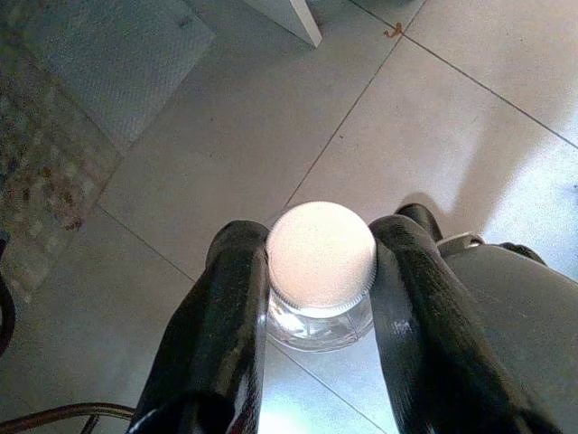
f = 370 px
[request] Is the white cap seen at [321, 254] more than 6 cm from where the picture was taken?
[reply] yep
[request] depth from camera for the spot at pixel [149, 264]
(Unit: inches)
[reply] 31.7 in
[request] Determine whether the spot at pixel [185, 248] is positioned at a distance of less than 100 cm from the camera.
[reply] yep
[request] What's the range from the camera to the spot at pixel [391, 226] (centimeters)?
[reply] 9.1 cm
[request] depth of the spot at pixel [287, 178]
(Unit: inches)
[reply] 26.8 in
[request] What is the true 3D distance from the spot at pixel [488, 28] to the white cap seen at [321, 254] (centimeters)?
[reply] 63.8 cm
